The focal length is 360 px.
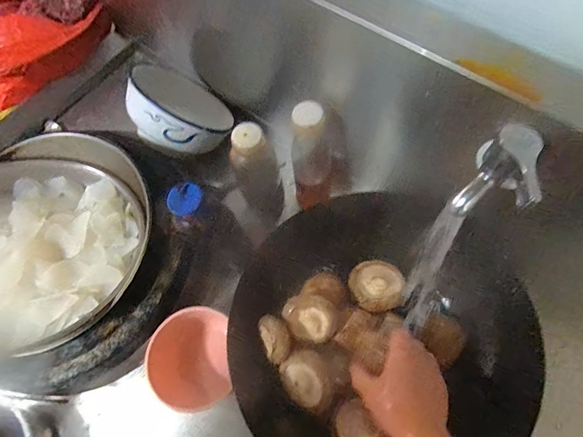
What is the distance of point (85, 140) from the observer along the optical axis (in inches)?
22.63

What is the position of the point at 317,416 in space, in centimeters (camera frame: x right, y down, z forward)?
(3.1, 23.6, 42.8)

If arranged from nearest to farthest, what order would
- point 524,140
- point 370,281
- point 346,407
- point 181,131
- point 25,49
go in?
point 524,140, point 346,407, point 370,281, point 181,131, point 25,49

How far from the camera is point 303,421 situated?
1.410 ft

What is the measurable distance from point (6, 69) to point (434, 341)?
841mm

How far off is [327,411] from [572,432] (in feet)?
1.073

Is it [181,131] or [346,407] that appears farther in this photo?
[181,131]

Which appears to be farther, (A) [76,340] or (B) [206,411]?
(B) [206,411]

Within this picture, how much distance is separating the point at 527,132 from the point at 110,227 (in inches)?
20.38

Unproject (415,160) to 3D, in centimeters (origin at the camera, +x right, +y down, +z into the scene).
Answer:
(18.5, -8.6, 53.8)

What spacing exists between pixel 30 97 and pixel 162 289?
502 mm

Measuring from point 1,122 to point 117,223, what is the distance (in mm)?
367

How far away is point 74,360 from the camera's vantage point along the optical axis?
447 mm

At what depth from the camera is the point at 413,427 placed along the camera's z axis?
31.9cm

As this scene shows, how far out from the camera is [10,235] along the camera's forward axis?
0.507m

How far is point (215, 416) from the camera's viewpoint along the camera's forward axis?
48.6 cm

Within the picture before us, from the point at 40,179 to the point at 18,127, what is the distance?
20.7 centimetres

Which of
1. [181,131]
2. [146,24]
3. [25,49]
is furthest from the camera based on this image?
[146,24]

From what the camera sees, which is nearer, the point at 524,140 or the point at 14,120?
the point at 524,140

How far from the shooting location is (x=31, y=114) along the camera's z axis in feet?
2.261

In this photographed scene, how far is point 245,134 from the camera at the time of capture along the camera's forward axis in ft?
1.458

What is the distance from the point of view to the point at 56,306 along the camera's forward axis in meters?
0.459

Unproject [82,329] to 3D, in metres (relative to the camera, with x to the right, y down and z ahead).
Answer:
(-0.258, 0.137, 0.444)
